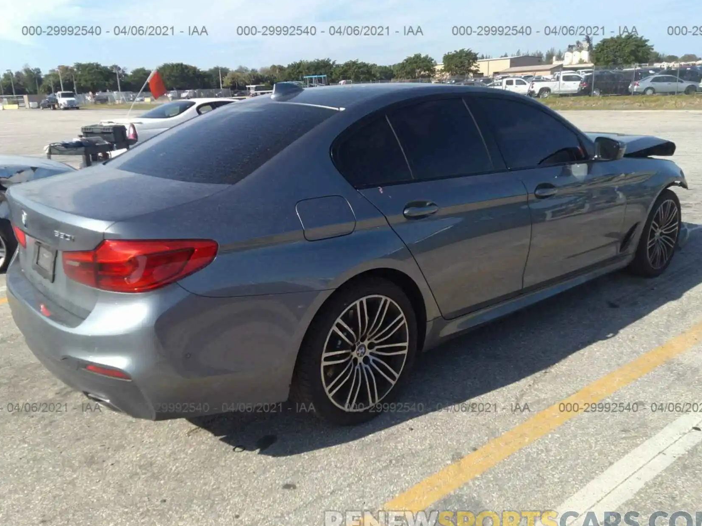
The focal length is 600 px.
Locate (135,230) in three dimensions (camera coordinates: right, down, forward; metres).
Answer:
(-0.86, -0.13, 2.35)

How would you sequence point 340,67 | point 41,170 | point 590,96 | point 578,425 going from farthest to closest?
point 340,67 > point 590,96 > point 41,170 > point 578,425

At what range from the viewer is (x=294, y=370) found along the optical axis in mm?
2812

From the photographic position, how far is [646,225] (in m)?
4.85

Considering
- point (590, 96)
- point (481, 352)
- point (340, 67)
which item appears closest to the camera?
point (481, 352)

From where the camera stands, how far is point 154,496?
2592 mm

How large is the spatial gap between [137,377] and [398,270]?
4.40 feet

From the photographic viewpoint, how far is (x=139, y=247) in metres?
2.34

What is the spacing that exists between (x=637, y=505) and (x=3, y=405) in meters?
3.24

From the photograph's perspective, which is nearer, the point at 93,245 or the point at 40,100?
the point at 93,245

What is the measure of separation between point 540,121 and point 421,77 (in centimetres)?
3959

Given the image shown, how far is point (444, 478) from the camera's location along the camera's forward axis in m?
2.71

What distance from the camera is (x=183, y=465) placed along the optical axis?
2.80 meters

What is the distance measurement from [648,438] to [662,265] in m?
2.65

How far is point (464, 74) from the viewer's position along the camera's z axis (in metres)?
52.4

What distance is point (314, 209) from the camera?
2729 mm

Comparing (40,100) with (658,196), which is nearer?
(658,196)

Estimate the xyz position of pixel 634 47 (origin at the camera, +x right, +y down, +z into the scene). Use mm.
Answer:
(24246, -18444, 51330)

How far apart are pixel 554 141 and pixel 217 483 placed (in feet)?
9.96

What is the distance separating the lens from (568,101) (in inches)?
1420

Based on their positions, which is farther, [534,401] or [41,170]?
[41,170]

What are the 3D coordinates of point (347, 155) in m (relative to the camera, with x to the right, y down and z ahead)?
(-0.02, -0.54, 2.99)

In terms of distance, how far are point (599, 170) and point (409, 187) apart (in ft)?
6.06
